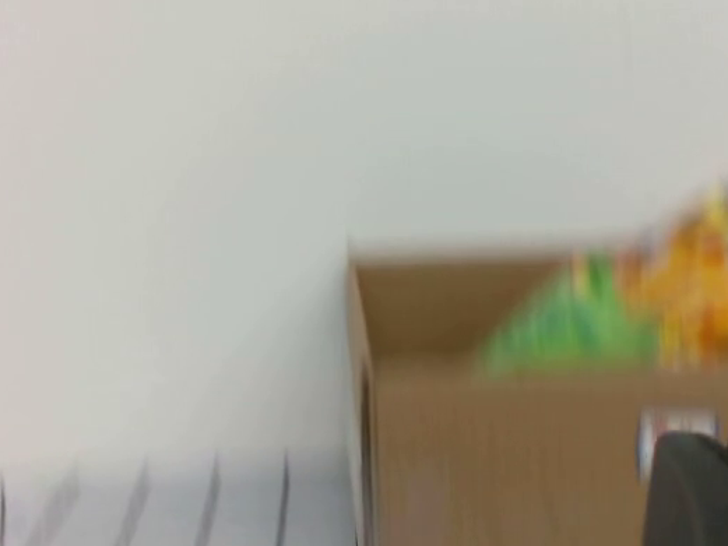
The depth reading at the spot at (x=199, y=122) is 55.4 centimeters.
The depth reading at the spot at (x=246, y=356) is 60.6 centimeters.
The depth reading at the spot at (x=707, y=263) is 48.7 centimeters.
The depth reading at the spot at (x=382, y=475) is 39.1 centimeters.
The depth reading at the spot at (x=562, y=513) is 40.0 centimeters.
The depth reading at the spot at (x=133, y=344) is 59.9 centimeters.
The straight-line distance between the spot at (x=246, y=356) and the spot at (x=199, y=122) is 16.9 centimeters.
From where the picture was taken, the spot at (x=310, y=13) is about 53.7 centimeters away.
